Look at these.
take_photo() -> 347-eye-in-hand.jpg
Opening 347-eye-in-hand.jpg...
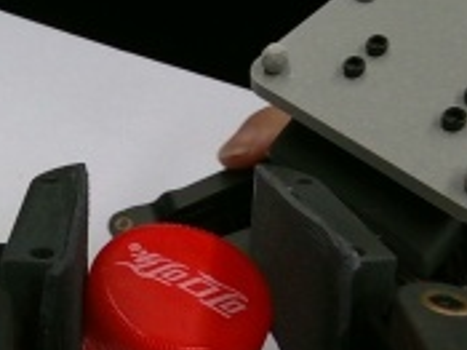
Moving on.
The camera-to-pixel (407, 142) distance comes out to 0.111 m.
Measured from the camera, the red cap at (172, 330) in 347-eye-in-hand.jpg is 0.085 m away.
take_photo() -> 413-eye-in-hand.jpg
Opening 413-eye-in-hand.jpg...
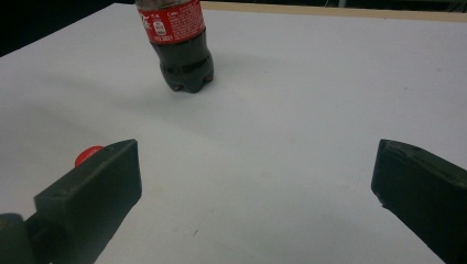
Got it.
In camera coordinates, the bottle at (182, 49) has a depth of 0.243 m.
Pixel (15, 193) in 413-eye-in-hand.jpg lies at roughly 0.217 m from the camera.
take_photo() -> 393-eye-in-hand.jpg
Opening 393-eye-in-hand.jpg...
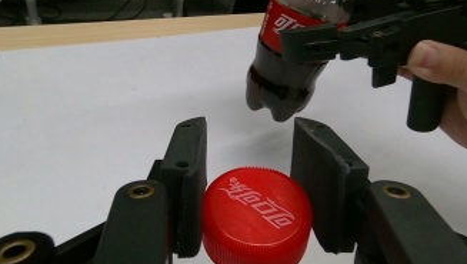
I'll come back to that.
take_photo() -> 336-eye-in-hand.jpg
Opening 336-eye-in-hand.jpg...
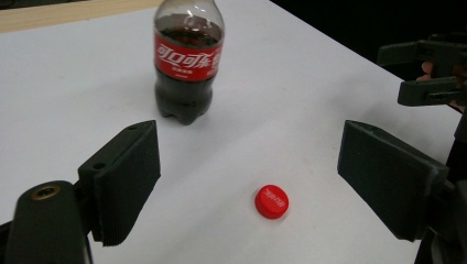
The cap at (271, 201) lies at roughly 0.217 m from the camera.
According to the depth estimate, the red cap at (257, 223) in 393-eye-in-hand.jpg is 0.079 m from the camera.
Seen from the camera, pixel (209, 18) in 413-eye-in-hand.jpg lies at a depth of 0.445 m.
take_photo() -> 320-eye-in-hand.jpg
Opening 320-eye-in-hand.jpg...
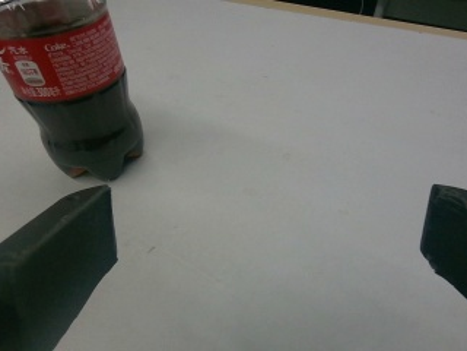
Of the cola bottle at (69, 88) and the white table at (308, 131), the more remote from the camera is the white table.
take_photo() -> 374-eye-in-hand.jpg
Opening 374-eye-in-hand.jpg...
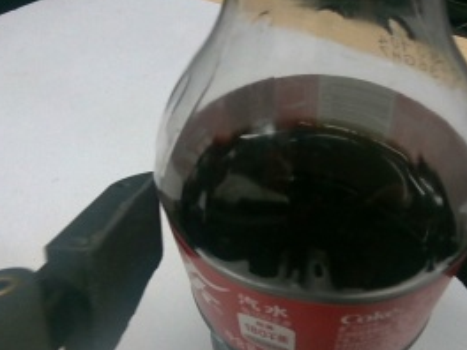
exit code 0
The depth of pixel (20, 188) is 0.218 m.
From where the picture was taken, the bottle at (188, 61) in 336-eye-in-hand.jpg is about 0.200 m away.
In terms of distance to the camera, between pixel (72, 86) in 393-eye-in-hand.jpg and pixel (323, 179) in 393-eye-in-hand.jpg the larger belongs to pixel (72, 86) in 393-eye-in-hand.jpg.
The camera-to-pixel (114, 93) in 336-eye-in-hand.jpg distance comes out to 0.273 m.
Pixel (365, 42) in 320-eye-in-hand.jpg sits 0.354 m from the camera.
